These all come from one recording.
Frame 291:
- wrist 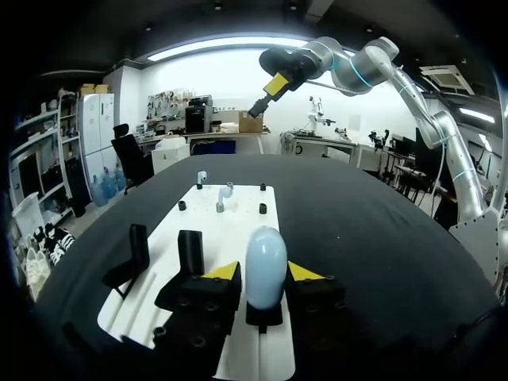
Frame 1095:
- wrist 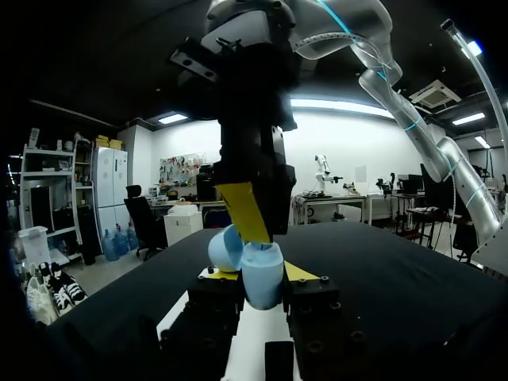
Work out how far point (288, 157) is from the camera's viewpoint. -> Looks like 3.00 metres.
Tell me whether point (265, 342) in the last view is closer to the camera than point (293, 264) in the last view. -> yes
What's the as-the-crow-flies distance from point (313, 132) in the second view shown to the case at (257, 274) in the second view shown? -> Somewhere around 3.30 metres.
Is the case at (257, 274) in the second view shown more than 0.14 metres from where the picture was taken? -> no
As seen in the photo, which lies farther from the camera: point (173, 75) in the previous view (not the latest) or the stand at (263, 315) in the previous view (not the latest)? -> That would be point (173, 75) in the previous view (not the latest).
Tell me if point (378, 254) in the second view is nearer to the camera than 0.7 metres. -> yes
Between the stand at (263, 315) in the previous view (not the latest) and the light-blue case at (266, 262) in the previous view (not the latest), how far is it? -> Roughly 0.03 metres.
